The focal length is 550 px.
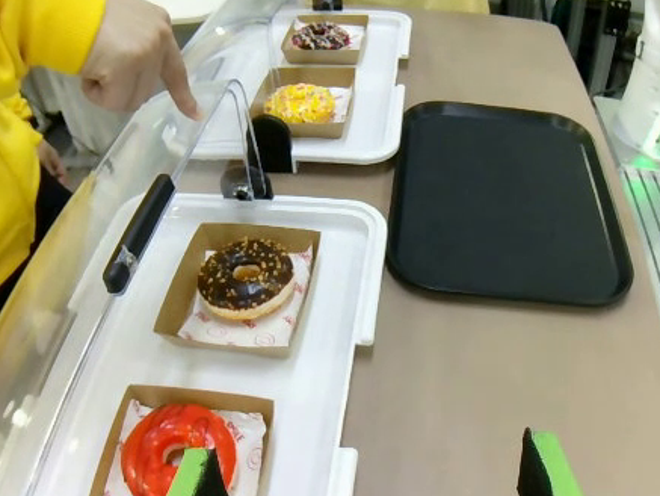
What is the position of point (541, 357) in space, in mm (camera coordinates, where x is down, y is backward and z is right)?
(98, -470, 194)

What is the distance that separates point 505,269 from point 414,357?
0.473 ft

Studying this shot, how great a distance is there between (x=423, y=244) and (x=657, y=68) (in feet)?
1.988

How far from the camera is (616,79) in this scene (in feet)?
6.494

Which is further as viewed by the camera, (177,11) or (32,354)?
(177,11)

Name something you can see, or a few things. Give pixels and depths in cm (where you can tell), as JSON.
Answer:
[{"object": "black tray", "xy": [506, 200], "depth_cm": 61.8}, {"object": "red-glazed donut", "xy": [178, 442]}]

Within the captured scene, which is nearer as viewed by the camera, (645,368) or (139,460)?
(139,460)

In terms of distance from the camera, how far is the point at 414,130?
71.9 centimetres

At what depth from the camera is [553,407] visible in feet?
1.422

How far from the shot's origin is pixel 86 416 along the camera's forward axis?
0.444 meters

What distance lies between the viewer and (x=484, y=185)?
0.637 m

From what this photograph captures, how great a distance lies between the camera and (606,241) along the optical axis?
566mm

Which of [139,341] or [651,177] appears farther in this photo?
[651,177]

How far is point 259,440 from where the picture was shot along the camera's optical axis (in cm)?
40.9

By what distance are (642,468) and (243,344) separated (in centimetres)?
37.0

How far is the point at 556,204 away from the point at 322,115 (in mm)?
322

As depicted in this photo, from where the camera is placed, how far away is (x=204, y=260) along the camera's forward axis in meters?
0.554

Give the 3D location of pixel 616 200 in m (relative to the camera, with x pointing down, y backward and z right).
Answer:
(-0.063, -0.610, 0.352)
